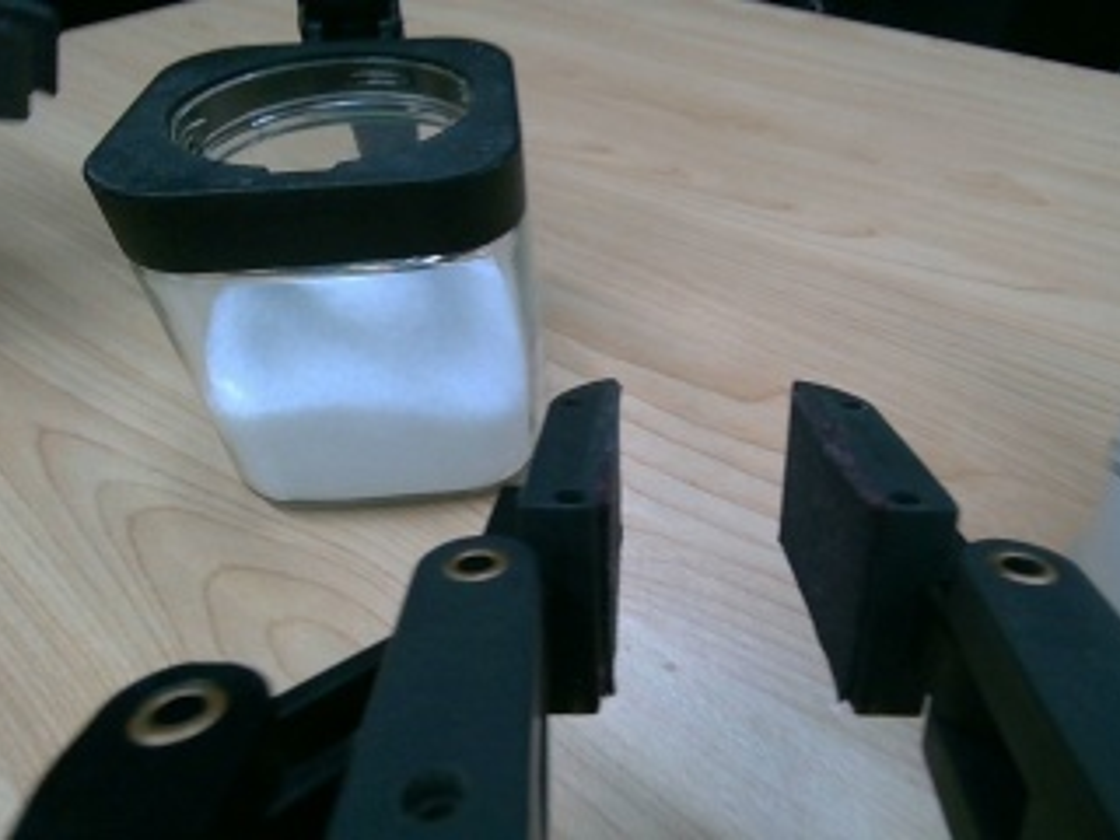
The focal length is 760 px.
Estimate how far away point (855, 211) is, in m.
0.285
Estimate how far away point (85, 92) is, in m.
0.361
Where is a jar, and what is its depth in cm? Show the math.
Location: (306, 173)
Edge pixels: (146, 289), (525, 253)
Apparent size = √((525 − 146)² + (289 − 253)²) = 381 px
Real size ≈ 6.7 cm
Depth = focal length × real size ÷ apparent size = 760 × 6.7 ÷ 381 = 13.4 cm
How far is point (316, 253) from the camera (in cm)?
12.8
